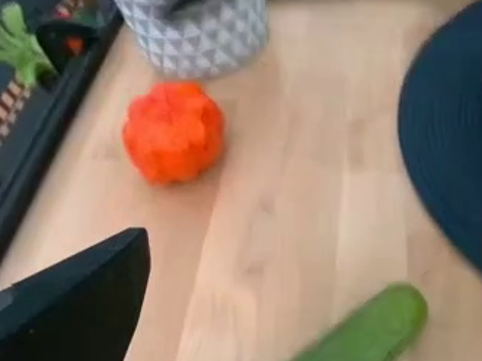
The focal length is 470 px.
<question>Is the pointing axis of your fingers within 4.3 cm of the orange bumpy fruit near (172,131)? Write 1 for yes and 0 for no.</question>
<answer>0</answer>
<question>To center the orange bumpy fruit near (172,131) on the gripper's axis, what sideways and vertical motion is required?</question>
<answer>8.4 cm left; 3.1 cm down</answer>
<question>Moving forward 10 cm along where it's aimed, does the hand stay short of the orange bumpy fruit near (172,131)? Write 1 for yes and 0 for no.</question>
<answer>1</answer>
